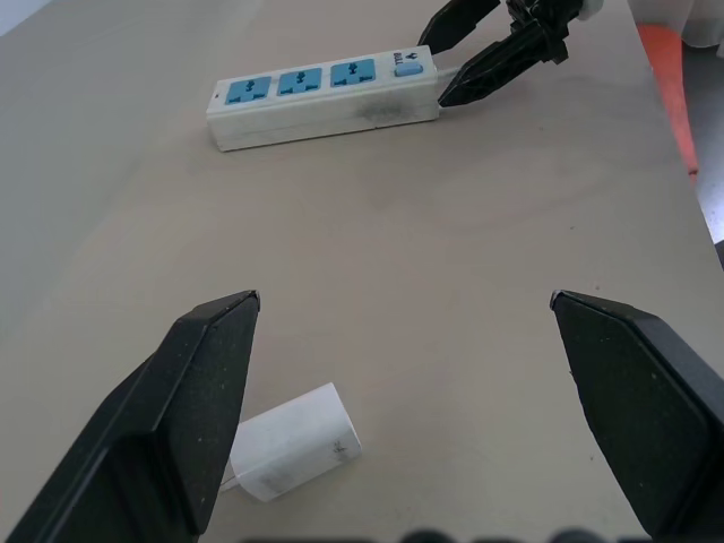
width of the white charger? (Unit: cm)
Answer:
about 4.7 cm
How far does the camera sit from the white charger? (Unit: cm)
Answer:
about 16.7 cm
